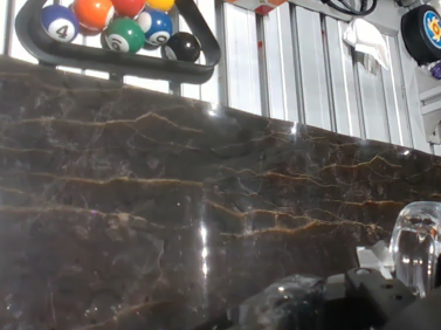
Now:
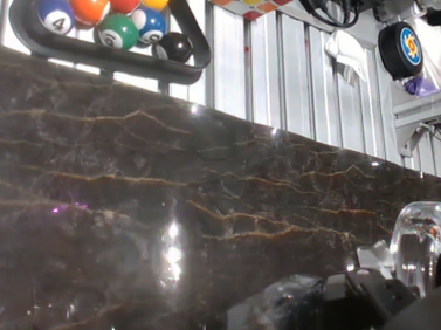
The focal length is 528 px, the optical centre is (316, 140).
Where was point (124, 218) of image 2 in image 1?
[139, 219]
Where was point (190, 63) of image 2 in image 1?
[200, 62]
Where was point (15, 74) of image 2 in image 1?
[23, 83]
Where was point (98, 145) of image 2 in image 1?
[110, 149]
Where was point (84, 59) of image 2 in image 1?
[93, 64]
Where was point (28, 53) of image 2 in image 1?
[35, 62]
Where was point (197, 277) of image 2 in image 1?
[215, 276]
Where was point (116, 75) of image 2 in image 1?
[126, 79]
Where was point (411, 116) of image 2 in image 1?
[437, 102]
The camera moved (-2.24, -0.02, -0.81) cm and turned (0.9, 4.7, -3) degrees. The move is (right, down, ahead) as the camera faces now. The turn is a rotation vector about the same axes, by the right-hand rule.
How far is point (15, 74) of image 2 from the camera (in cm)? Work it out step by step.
In image 1: (23, 83)
Lens distortion: small
Corrected for the turn = (23, 83) rotated by (-0.9, -4.7, 3) degrees = (-32, 72)
Shift in x = -32 - 15 = -47 px
Pixels from centre = -32 - 316 = -348 px
Depth = (focal length * move right - pixels from centre * move ahead) / shift = (528 * (-2.24) - (-348) * (-0.81)) / (-47) = (-1182.72 - 281.88) / (-47) = -1464.6 / (-47) = 31.2 cm
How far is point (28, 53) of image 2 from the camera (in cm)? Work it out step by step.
In image 1: (35, 62)
Lens distortion: small
Corrected for the turn = (35, 62) rotated by (-0.9, -4.7, 3) degrees = (-18, 50)
Shift in x = -18 - 28 = -46 px
Pixels from centre = -18 - 316 = -334 px
Depth = (focal length * move right - pixels from centre * move ahead) / shift = (528 * (-2.24) - (-334) * (-0.81)) / (-46) = (-1182.72 - 270.54) / (-46) = -1453.26 / (-46) = 31.6 cm
